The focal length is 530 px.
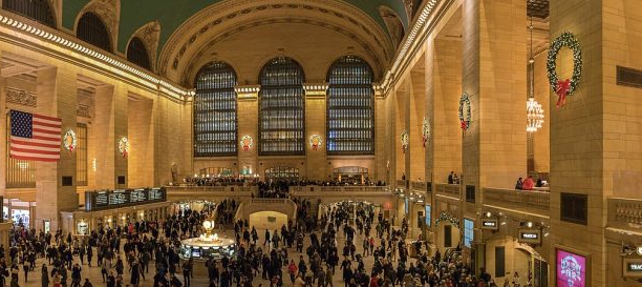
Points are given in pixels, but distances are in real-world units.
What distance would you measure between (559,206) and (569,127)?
1.59m

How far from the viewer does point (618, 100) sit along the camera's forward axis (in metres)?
9.33

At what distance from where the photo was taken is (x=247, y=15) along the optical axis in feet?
141

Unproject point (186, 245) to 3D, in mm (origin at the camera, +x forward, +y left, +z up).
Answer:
(19321, 4986, -3761)

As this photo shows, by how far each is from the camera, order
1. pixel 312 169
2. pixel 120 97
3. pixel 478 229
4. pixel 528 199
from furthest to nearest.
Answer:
pixel 312 169
pixel 120 97
pixel 478 229
pixel 528 199

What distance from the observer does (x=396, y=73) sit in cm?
3561

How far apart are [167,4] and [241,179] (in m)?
16.5

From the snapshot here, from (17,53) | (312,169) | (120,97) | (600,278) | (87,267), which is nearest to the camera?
(600,278)

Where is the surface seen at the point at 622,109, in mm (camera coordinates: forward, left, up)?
(9364, -5310, 590)

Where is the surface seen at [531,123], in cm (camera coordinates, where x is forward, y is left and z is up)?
(1709, -678, 64)

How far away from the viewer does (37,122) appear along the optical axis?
23.7 metres

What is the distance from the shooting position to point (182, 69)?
45.0 m

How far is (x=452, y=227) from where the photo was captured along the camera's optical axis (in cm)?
2075

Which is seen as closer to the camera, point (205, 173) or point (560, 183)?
point (560, 183)

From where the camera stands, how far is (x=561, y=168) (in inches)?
415

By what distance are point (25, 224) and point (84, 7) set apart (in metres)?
12.1

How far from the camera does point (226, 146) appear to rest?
48075 millimetres

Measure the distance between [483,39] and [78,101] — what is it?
109 feet

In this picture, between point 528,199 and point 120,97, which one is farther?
point 120,97

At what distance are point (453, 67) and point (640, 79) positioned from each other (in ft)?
40.7

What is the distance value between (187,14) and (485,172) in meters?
29.2

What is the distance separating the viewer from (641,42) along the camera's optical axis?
964 cm

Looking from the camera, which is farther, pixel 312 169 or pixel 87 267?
pixel 312 169
